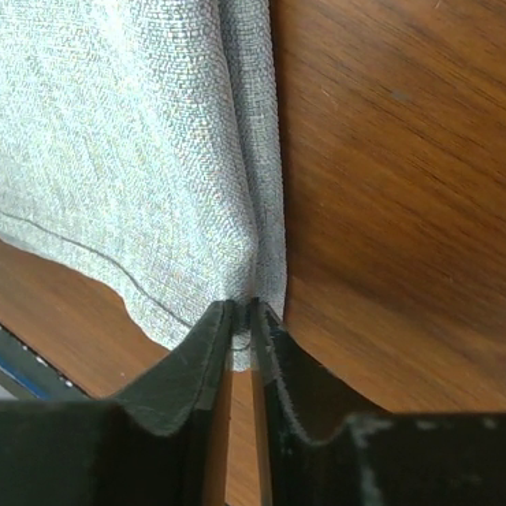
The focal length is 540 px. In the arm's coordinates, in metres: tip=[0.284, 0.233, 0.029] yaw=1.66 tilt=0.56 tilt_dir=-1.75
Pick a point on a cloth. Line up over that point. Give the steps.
Cloth: at (64, 66)
Spot straight below the gripper: (244, 304)
Error right in the image ≈ -0.067 m
Error up in the image ≈ 0.049 m
Image right, in the arm's axes = (cos(yaw), sin(yaw)) = (cos(1.66), sin(1.66)) = (-0.089, 0.996)
Image up, in the arm's axes = (-sin(yaw), cos(yaw)) = (-0.996, -0.089)
Move = error right * image right + error up * image up = -0.067 * (-0.089, 0.996) + 0.049 * (-0.996, -0.089) = (-0.043, -0.071) m
New position = tip + move = (0.284, 0.233) + (-0.043, -0.071) = (0.241, 0.162) m
Length of the move = sqrt((-0.043)^2 + (-0.071)^2) = 0.083 m
Lined up before moving (within 0.02 m)? 0.083 >= 0.02, so no
